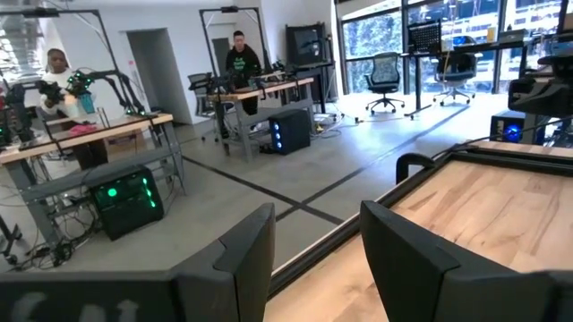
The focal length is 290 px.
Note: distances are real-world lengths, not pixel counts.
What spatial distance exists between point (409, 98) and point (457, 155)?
4.624 m

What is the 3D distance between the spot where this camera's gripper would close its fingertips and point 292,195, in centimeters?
248.8

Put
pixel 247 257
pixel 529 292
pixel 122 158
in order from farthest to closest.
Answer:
1. pixel 122 158
2. pixel 247 257
3. pixel 529 292

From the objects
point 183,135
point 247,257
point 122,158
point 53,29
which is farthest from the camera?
point 183,135

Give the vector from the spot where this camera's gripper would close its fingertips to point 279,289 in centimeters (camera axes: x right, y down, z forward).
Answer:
(-2.5, 17.6, 34.0)

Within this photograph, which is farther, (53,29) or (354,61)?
(354,61)

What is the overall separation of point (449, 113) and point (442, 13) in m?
1.567

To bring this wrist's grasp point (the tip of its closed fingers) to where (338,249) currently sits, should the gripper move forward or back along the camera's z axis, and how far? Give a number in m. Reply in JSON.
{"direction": "forward", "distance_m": 0.410}

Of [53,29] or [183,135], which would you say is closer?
[53,29]

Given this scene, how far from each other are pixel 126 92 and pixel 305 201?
197.9cm

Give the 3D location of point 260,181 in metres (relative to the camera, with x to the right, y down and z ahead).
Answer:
(-0.303, 0.177, 2.998)

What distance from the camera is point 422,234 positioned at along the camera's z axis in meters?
0.076

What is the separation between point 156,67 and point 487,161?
237.98 inches

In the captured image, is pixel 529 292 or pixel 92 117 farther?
pixel 92 117

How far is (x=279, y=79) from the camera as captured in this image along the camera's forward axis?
375.4 cm

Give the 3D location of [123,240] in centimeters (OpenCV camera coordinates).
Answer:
(-134.0, 61.4, 231.8)

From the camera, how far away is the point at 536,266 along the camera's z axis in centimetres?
41.4

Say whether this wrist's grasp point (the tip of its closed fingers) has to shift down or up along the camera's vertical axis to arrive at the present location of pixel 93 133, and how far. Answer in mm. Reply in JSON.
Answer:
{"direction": "up", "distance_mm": 257}

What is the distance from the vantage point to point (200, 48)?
5.518m

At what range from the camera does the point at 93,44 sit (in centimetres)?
414.7

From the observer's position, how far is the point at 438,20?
13.290 feet

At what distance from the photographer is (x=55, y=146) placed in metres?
2.170

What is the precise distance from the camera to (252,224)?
0.276ft

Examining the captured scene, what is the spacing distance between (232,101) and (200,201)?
1227 mm

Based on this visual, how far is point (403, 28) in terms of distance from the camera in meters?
4.821

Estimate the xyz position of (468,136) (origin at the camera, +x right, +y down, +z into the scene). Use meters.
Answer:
(2.037, -0.314, 3.273)

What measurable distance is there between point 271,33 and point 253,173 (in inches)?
113.91
